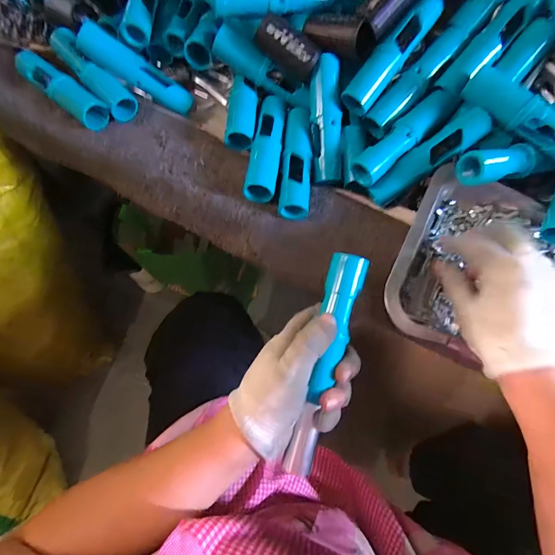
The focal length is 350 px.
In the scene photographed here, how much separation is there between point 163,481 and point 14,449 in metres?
0.58

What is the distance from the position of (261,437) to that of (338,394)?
0.07m

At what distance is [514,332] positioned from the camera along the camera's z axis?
9.00 inches

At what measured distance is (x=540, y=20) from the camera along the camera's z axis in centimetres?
32.2

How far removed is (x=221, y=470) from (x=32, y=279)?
515mm

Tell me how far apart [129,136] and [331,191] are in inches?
8.88

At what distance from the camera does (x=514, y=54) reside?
0.33 meters

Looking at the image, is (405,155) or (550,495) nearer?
(550,495)

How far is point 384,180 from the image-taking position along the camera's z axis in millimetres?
335

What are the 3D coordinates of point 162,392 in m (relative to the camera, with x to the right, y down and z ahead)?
(-0.157, 0.157, 0.473)

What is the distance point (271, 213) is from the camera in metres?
0.34

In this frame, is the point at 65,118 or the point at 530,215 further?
the point at 65,118

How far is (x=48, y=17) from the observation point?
0.41 m

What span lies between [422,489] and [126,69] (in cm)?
82.6

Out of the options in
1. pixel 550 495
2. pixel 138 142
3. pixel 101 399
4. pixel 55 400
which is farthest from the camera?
pixel 101 399

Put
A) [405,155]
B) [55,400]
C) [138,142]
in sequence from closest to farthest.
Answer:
[405,155] → [138,142] → [55,400]

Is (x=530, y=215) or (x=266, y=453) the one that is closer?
(x=266, y=453)

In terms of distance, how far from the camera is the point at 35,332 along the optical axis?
662 millimetres

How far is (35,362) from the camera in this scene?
27.47 inches

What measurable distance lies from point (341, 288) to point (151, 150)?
25.0 cm

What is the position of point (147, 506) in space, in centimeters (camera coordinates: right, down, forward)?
(-9.7, 17.0, 25.7)

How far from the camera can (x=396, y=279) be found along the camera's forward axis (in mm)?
291

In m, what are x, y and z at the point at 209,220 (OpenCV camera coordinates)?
(-0.071, -0.060, 0.360)
